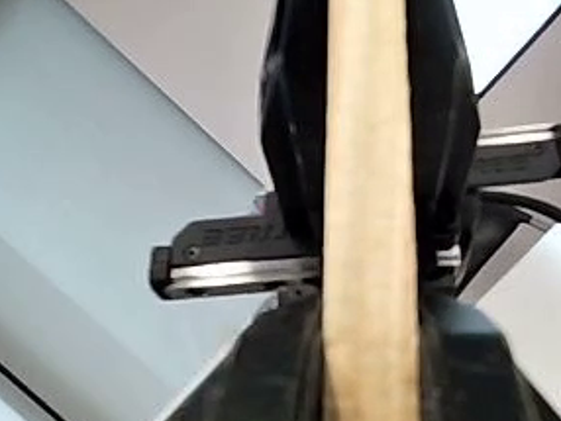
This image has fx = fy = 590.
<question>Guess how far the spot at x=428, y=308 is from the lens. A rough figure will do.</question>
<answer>80 mm</answer>
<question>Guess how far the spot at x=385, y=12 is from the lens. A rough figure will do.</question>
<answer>94 mm</answer>
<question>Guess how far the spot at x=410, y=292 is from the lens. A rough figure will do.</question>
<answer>75 mm</answer>
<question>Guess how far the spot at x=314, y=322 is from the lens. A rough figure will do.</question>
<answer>80 mm</answer>
